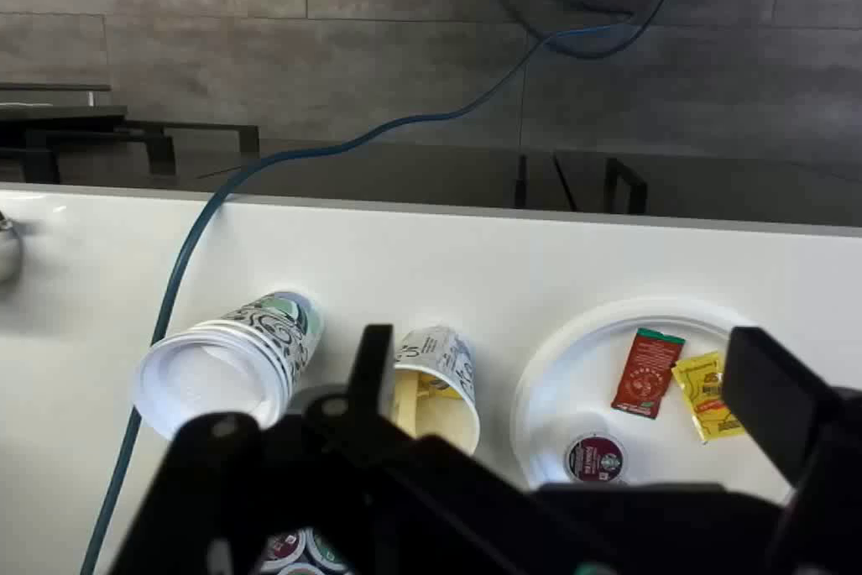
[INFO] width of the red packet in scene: 3.6 centimetres
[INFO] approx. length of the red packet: 6.9 centimetres
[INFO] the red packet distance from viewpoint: 47.8 centimetres
